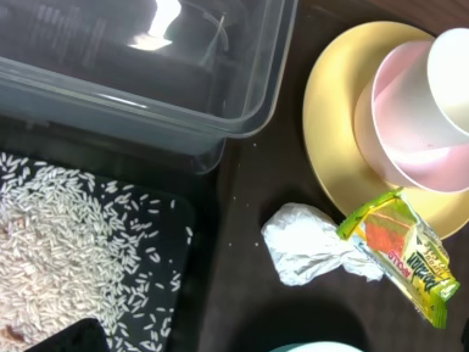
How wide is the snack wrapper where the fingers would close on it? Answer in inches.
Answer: 1.9 inches
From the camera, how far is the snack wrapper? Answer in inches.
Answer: 11.0 inches
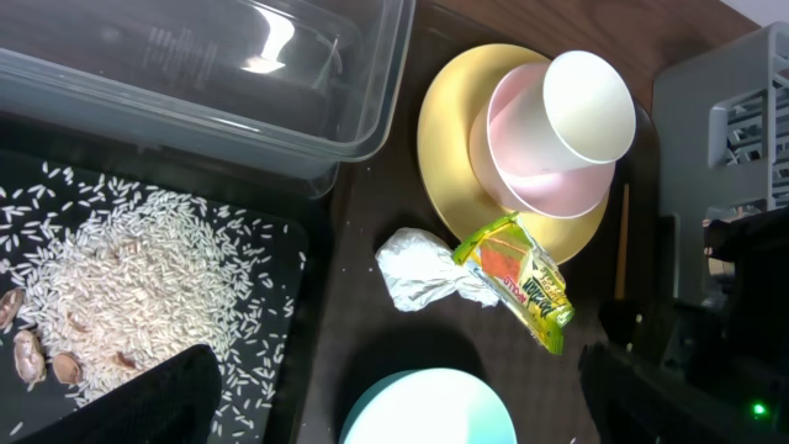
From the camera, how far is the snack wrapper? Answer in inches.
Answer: 11.0 inches
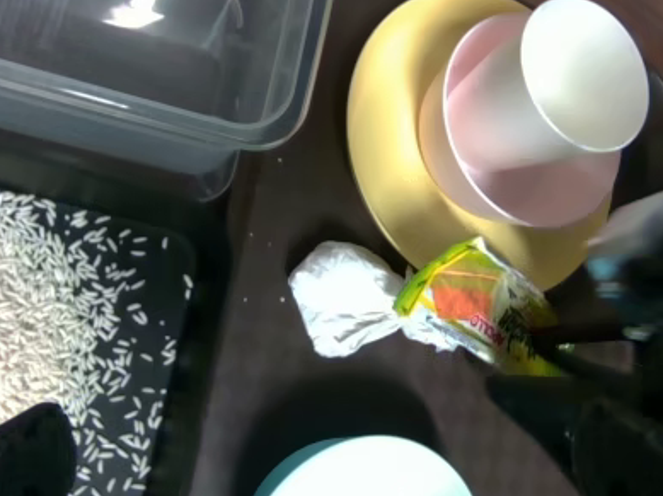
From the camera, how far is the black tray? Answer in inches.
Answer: 9.7 inches
